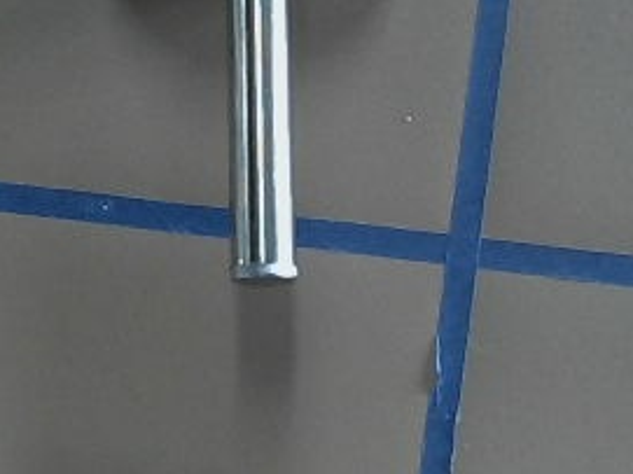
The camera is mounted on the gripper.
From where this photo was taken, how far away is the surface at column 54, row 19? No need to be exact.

The z-distance from the camera to the surface at column 54, row 19 is 36 cm.

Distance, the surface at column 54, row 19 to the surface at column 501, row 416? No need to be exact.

Straight-line distance, the surface at column 54, row 19 to the surface at column 501, row 416: 20 cm.

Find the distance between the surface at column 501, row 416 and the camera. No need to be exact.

The camera is separated from the surface at column 501, row 416 by 35 cm.

